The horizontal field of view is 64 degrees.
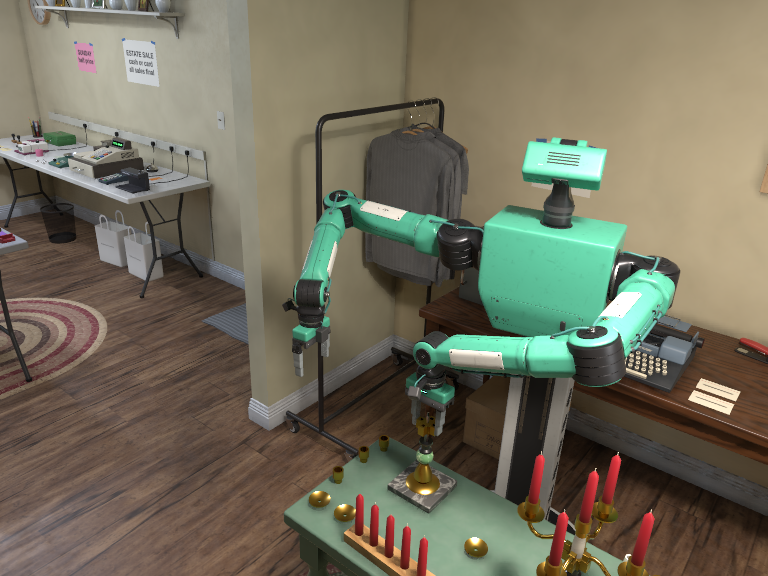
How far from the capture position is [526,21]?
2642mm

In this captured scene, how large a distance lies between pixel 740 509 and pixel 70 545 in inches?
108.90

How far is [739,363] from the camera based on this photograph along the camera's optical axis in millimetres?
2292

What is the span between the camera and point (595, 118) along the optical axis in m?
2.585

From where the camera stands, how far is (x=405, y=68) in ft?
10.149

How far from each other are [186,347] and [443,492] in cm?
259.0

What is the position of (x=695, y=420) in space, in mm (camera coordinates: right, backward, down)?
(1022, -2013, 435)

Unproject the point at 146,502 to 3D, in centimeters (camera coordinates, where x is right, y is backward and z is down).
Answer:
(-99.7, -257.5, 90.0)

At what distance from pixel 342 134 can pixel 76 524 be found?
2.003 metres

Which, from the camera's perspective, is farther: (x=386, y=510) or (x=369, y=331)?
(x=369, y=331)

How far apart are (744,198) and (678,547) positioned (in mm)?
1397

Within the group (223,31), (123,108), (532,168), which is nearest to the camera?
(532,168)

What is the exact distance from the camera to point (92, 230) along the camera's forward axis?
556.9cm

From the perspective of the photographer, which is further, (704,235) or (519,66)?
(519,66)

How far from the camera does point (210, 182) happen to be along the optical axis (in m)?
4.416

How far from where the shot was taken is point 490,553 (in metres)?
1.396

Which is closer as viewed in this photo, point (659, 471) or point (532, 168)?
point (532, 168)

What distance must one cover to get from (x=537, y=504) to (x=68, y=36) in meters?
5.390

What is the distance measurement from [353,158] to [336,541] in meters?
1.979

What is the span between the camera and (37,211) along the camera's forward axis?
5976 millimetres

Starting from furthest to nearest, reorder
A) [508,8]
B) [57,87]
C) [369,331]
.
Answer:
[57,87] > [369,331] > [508,8]

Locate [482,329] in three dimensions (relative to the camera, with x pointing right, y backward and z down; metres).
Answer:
(0.396, -2.468, 0.167)

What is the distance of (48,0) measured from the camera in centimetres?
479.7
